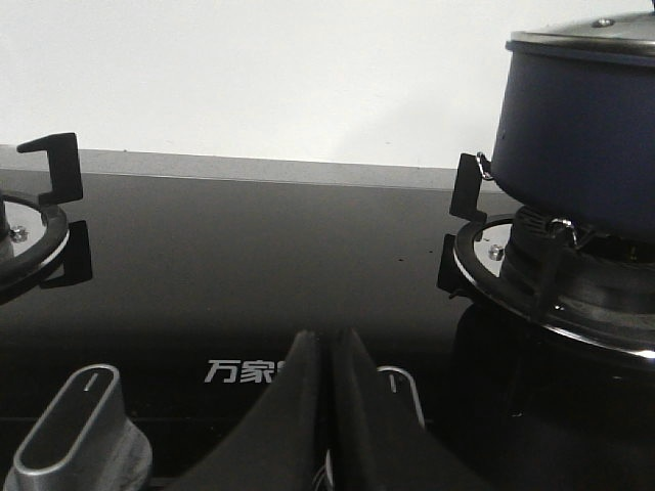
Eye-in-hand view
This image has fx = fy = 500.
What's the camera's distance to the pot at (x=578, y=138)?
25.4 centimeters
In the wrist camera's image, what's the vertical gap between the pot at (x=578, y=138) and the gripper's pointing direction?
2.3 centimeters up
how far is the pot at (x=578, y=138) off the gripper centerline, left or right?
12.8 centimeters to the right
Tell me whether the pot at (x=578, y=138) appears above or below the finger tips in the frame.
above
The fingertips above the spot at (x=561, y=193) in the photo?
no
